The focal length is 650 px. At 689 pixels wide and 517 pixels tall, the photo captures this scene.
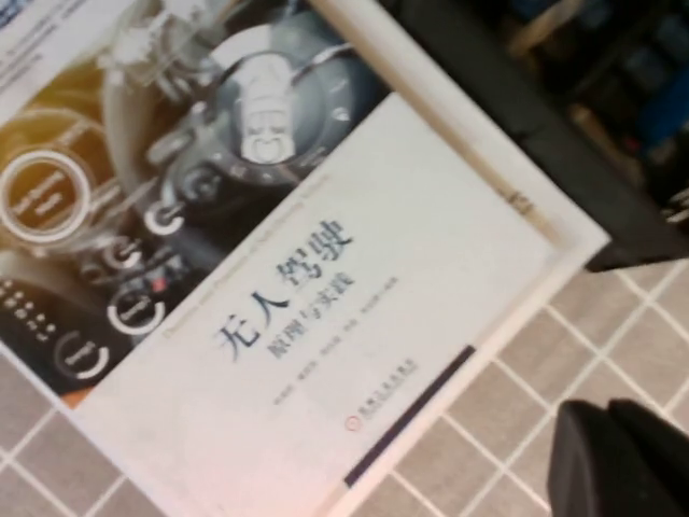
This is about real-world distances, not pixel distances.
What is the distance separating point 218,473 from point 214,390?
0.034 meters

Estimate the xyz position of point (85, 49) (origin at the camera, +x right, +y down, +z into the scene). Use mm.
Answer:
(-109, -95, 280)

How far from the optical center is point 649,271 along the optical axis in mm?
353

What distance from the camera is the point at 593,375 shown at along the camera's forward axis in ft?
1.143

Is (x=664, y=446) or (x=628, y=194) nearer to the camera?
(x=664, y=446)

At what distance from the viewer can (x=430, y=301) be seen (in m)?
0.286

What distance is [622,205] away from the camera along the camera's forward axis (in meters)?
0.271

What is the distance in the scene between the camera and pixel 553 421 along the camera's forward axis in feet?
1.133

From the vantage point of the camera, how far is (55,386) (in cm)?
26.9

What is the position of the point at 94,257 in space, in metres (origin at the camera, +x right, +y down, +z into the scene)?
(-0.103, -0.006, 0.274)

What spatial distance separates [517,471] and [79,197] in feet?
0.824

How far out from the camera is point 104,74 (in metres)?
0.280

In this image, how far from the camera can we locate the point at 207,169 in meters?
0.280

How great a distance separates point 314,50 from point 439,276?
0.113 metres

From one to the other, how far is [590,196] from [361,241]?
0.101m

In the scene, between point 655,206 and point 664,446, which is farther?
point 655,206

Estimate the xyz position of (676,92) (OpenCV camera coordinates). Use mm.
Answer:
(144, -78, 283)

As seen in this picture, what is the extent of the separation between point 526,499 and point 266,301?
0.178m

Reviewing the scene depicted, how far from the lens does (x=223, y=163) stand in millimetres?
281

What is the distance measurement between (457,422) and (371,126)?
159 mm
